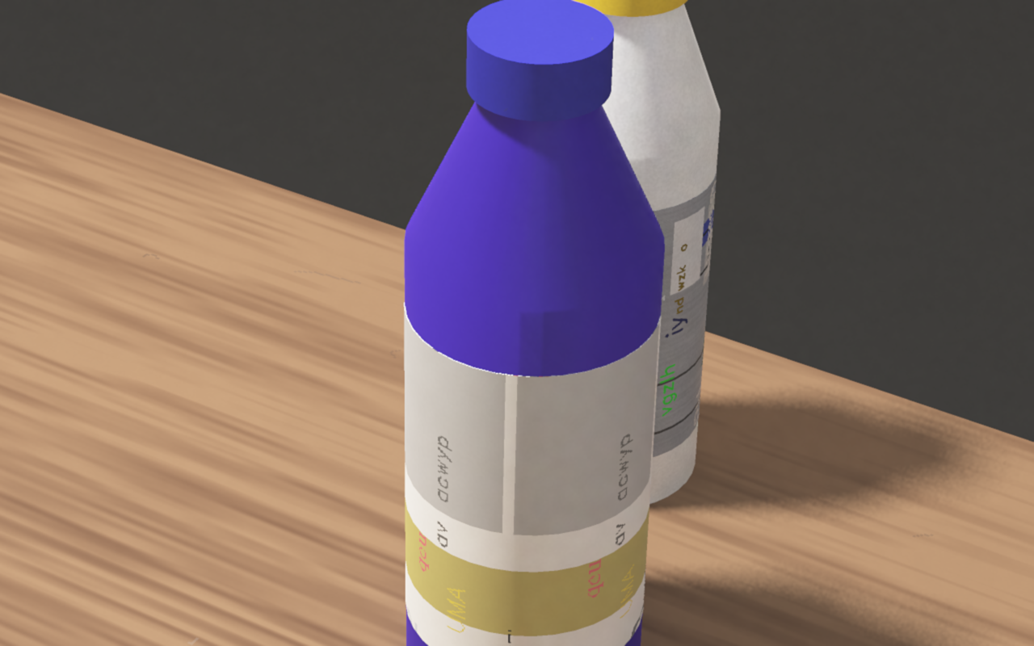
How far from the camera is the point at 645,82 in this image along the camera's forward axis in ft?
1.98

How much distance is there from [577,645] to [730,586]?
6.7cm

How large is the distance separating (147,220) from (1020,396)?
1427mm

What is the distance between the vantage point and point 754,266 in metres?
2.26

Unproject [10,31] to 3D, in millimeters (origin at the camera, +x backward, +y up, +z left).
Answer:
(-2598, 292, 508)

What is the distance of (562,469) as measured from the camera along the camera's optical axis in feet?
1.82

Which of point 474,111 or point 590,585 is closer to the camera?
point 474,111

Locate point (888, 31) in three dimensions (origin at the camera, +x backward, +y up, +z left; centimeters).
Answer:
(-263.6, 29.7, -37.9)

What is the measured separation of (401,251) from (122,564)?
161 mm

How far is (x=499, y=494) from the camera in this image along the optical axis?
21.99 inches

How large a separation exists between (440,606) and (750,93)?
6.474 feet

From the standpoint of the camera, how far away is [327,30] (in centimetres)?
261.4

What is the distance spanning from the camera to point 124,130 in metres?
2.44

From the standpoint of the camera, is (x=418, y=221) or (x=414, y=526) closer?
(x=418, y=221)

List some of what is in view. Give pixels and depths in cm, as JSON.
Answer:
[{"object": "bottle", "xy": [531, 350], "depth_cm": 53.7}]

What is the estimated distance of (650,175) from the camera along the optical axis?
2.000 ft

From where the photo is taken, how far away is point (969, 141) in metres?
2.45
